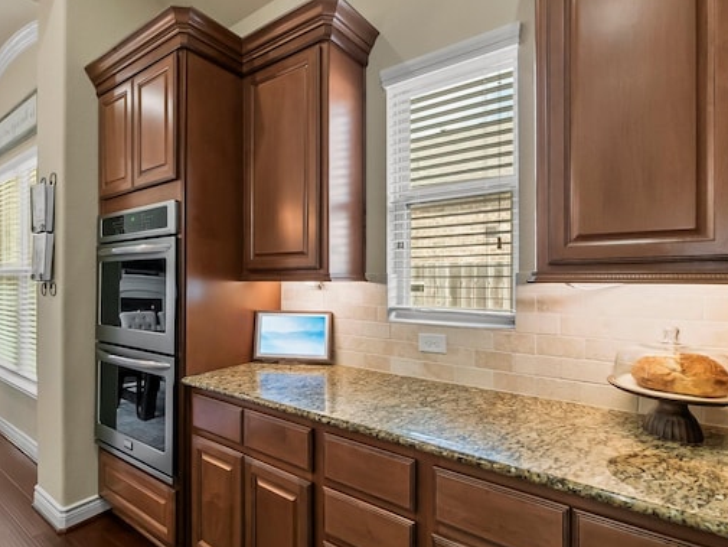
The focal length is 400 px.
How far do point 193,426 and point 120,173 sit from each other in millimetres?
1347

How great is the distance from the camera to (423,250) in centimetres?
189

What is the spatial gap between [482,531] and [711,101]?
3.87ft

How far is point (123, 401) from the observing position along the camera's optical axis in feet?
6.47

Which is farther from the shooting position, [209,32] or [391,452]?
[209,32]

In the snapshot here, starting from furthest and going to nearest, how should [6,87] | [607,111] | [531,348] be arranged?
1. [6,87]
2. [531,348]
3. [607,111]

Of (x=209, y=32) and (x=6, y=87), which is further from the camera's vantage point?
(x=6, y=87)

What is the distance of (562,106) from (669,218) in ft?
1.33

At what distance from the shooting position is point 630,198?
1100 millimetres

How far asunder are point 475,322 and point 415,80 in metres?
1.12

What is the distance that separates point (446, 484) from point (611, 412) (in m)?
0.70

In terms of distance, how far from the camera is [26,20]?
2787 millimetres

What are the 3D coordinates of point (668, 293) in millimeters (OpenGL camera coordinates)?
(965, -64, -1380)

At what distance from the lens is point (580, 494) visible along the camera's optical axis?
3.12 ft

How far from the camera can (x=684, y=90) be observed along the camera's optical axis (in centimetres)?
104

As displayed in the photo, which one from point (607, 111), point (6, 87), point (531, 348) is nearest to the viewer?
point (607, 111)

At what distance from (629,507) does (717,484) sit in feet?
0.80

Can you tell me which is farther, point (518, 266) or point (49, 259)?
point (49, 259)

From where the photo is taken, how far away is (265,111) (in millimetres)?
1919

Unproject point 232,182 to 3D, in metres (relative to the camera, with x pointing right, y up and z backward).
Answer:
(-0.66, 0.45, -1.96)

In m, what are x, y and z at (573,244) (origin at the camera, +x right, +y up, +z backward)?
(0.57, 0.08, -1.17)

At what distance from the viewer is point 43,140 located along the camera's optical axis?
7.02 ft

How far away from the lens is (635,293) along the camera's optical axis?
4.69ft
